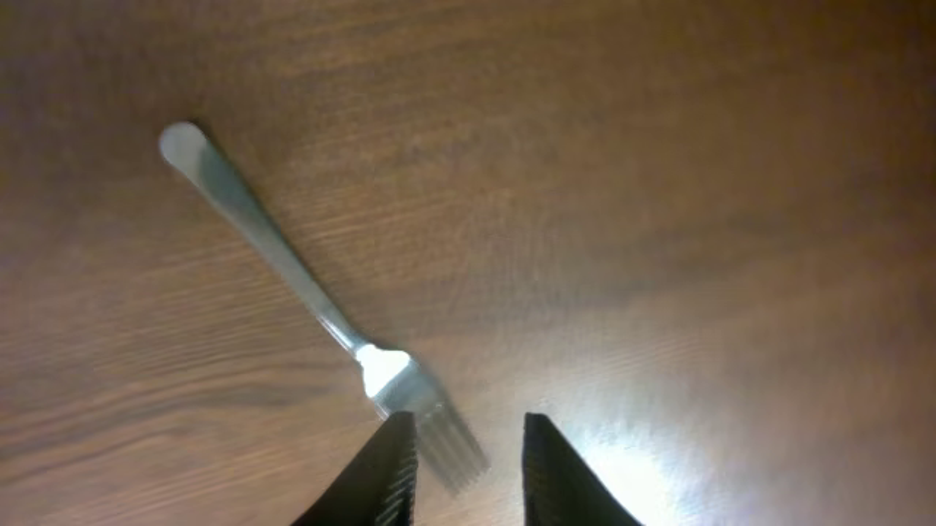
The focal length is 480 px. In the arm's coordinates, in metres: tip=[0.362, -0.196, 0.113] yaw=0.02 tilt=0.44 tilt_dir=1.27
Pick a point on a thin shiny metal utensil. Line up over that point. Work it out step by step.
Thin shiny metal utensil: at (401, 387)
Where the gripper would land: (426, 335)
Gap right in the image ≈ -0.010 m
Gap up in the image ≈ -0.024 m
Image right, in the arm's axes = (cos(yaw), sin(yaw)) = (cos(0.02), sin(0.02)) = (1.000, 0.020)
Image up, in the arm's axes = (-sin(yaw), cos(yaw)) = (-0.020, 1.000)
Move = gap right × image right + gap up × image up = -0.010 × (1.000, 0.020) + (-0.024) × (-0.020, 1.000) = (-0.010, -0.024) m
New position = tip + move = (0.362, -0.196) + (-0.010, -0.024) = (0.352, -0.220) m
Distance to move = √((-0.010)² + (-0.024)²) = 0.026 m
Lined up already (within 0.02 m)? 0.026 ≥ 0.02, so no
